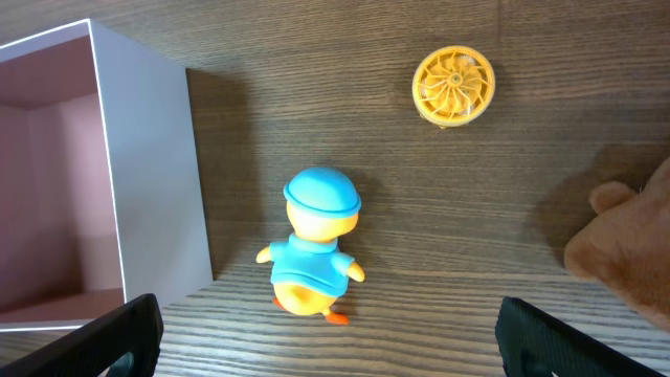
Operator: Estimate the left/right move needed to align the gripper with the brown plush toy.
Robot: 15.2 cm to the right
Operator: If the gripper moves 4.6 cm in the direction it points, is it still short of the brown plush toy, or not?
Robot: yes
